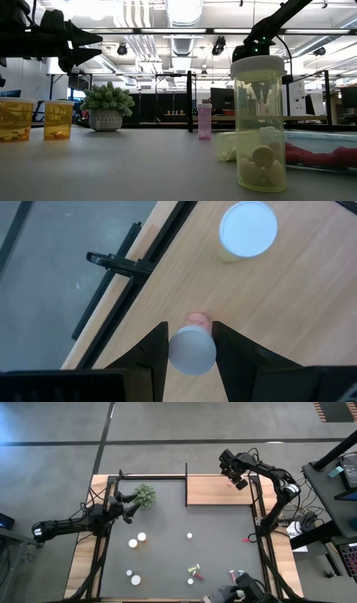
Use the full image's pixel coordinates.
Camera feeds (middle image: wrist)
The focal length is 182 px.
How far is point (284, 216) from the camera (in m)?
0.135
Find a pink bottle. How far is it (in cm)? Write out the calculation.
Location: (192, 347)
Opposite edges: (177, 331), (215, 361)
Apparent span = √((215 - 177)² + (361 - 331)²) = 48 px
Actual span ≈ 2.5 cm
Distance from the camera = focal length · actual span / apparent span = 182 · 2.5 / 48 = 9.5 cm
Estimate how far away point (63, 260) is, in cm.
115.0
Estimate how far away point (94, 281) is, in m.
1.124
